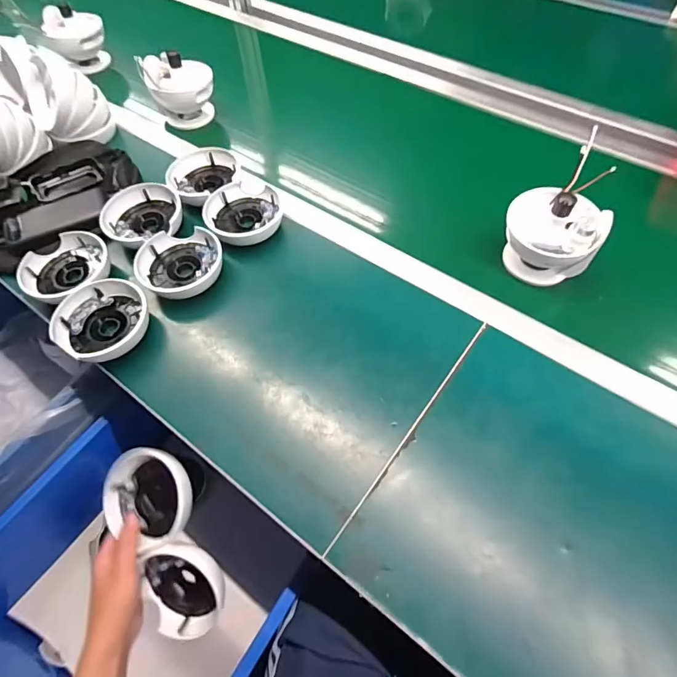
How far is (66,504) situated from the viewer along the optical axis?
0.75 meters

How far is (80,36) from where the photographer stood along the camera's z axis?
904 millimetres

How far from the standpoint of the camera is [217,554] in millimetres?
760

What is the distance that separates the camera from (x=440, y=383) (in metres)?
0.52

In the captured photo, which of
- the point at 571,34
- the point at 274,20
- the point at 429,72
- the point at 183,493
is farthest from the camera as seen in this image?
the point at 571,34

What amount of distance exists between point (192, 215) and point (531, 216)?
507mm

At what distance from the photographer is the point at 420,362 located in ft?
1.77

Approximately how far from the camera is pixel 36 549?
2.398ft

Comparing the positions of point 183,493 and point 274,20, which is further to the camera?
point 274,20

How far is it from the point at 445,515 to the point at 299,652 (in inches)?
9.60

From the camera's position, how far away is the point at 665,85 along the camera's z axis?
3.706ft

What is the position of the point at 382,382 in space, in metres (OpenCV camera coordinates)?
(0.055, 0.055, 0.531)

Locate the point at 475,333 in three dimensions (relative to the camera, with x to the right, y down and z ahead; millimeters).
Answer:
(177, -6, 552)

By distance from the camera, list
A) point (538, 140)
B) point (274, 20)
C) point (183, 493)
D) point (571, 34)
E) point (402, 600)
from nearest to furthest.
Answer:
point (402, 600), point (183, 493), point (538, 140), point (274, 20), point (571, 34)

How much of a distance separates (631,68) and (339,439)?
4.308ft

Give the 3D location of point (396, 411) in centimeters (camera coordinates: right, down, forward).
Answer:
(6.9, 8.7, 50.9)

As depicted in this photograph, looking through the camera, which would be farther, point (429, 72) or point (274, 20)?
point (274, 20)

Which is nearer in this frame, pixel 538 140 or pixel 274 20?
pixel 538 140

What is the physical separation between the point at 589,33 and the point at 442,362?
3.832 ft

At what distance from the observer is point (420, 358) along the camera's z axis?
1.781 ft

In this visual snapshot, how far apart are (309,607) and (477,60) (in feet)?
4.75

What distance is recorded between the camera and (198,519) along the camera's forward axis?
2.510 feet

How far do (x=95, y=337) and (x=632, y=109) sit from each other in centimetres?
144.7
